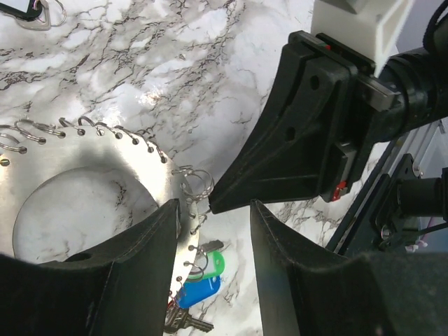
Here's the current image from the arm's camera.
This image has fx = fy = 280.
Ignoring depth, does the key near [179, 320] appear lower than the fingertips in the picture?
yes
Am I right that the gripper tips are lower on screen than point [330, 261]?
no
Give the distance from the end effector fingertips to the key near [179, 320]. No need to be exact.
13 centimetres
